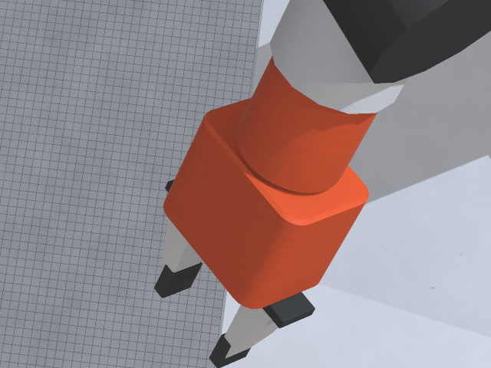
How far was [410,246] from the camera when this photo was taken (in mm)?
1260

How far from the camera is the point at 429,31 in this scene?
2.313ft

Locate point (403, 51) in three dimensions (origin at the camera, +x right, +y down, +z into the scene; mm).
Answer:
(63, -53, 712)

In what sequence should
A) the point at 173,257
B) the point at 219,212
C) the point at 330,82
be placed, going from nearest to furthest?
the point at 330,82, the point at 219,212, the point at 173,257

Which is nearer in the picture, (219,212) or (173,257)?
(219,212)

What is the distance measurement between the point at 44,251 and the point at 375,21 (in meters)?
1.46

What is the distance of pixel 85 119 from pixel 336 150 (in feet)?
4.61

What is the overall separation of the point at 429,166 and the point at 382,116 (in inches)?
1.96

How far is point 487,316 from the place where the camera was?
1.25 metres

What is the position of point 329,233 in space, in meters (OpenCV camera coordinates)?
(0.038, 0.023, 0.814)

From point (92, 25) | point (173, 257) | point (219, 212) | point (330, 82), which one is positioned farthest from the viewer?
point (92, 25)

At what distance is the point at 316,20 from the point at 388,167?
549mm

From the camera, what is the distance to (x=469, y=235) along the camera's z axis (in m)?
1.26

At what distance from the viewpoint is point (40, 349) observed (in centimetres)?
208.6

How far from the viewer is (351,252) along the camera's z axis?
4.128 feet

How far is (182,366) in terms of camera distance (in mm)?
2081

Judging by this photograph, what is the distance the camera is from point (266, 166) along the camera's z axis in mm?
790

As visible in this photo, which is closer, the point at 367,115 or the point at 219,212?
the point at 367,115

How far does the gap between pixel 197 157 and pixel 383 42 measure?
0.15 m

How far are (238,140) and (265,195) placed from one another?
29 mm

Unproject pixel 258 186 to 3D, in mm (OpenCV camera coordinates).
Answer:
(6, 1, 795)

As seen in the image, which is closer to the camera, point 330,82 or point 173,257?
point 330,82

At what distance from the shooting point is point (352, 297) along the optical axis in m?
1.25
